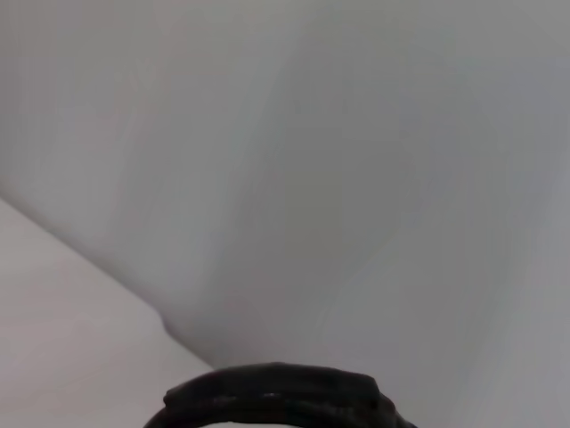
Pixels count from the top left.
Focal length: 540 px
**How far away does the spot at pixel 329,86 sit from the point where this was shot, in cm?**
48.9 cm

**If you measured from the camera, how much farther would the spot at pixel 15,55 be than the spot at pixel 320,61, in cm?**
27.1 cm

**In this picture, how far from the camera is the spot at pixel 198,217, in cm?**
58.7 cm

**Say whether the spot at pixel 279,70 sits closer to the lens than the spot at pixel 426,191 does.**
no

**Say the depth of the spot at pixel 484,205. (Unit: cm)**
41.6 cm

